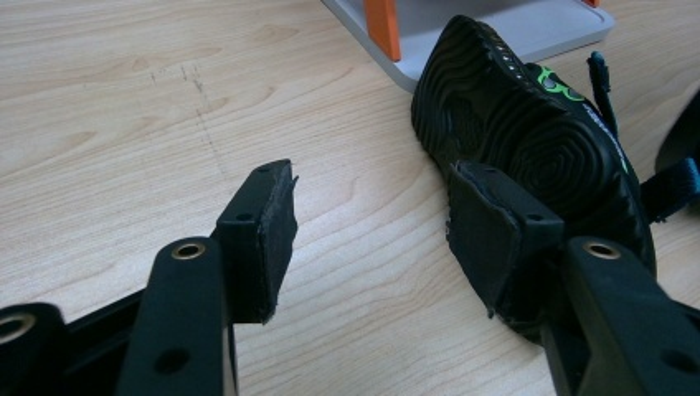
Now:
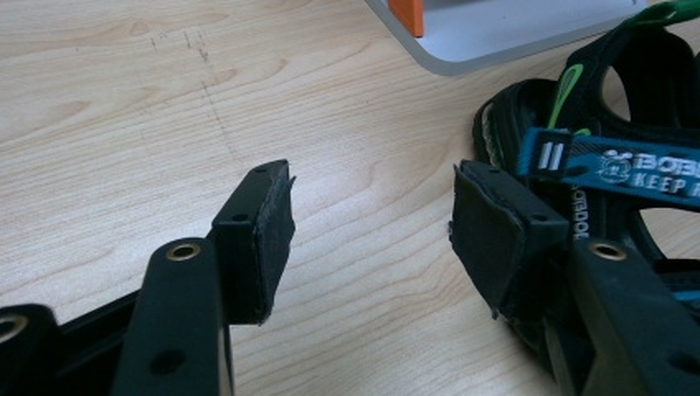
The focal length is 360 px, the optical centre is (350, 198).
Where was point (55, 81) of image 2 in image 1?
[64, 115]
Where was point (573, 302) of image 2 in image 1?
on the gripper
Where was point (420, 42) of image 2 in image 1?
[397, 65]
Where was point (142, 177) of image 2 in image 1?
[142, 198]
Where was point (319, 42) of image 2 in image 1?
[305, 69]
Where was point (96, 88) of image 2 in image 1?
[101, 119]
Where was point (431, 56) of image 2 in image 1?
[408, 78]
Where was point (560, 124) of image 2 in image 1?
moved
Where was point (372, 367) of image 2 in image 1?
[351, 365]
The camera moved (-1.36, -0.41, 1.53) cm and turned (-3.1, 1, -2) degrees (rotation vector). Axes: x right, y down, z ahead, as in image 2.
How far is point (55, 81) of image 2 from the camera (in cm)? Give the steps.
Match in image 1: (64, 115)
Lens distortion: small
Without the rotation = (64, 115) rotated by (3.1, -1, 2) degrees = (53, 82)
Shift in x = 53 − 55 = -2 px, too small to triangulate
Depth ≈ 20.2 cm
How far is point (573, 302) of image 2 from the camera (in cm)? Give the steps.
Match in image 1: it moves with the camera, so can't triangulate
Depth ≈ 6.9 cm
